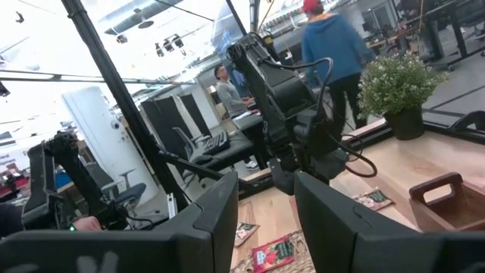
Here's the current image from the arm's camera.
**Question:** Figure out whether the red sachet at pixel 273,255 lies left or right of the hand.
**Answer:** right

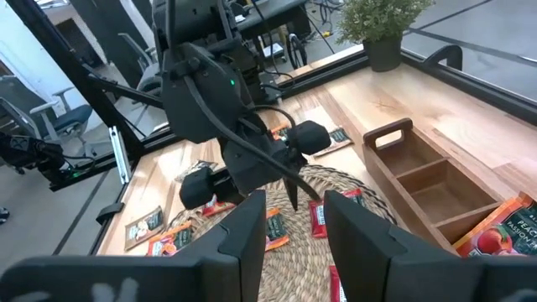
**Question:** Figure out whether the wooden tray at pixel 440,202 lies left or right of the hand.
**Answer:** right

